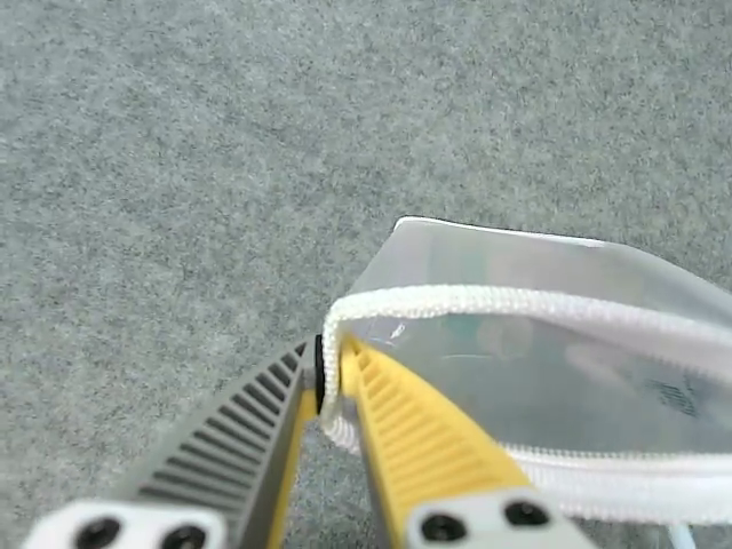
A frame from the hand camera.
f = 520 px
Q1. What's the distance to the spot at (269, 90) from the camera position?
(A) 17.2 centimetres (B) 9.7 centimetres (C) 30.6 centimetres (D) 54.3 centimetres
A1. C

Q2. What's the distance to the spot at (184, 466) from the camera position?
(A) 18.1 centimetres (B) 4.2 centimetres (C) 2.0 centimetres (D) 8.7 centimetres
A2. D

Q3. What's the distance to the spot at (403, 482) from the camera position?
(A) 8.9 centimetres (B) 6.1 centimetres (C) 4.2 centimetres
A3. A

